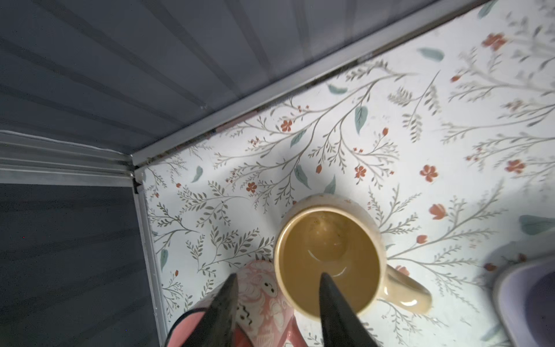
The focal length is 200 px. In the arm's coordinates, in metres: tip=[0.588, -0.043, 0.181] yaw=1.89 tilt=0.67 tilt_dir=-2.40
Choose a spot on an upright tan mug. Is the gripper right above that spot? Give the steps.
Upright tan mug: pixel (327, 258)
Spot straight below the gripper: (313, 236)
Offset right in the image ≈ 0.016 m
Offset up in the image ≈ -0.022 m
Image right, in the arm's axes = (cos(yaw), sin(yaw)) = (cos(1.89), sin(1.89)) = (-0.314, 0.949)
Image up, in the arm's axes = (-sin(yaw), cos(yaw)) = (-0.949, -0.314)
Move = offset right * image right + offset up * image up = 0.016 * (-0.314, 0.949) + (-0.022) * (-0.949, -0.314) = (0.016, 0.022) m
Goal = tip + move = (0.588, -0.043) + (0.016, 0.022) = (0.604, -0.021) m
Distance to move = sqrt(0.016^2 + 0.022^2) = 0.027 m
Lined up (within 0.02 m)? 0.027 >= 0.02, so no
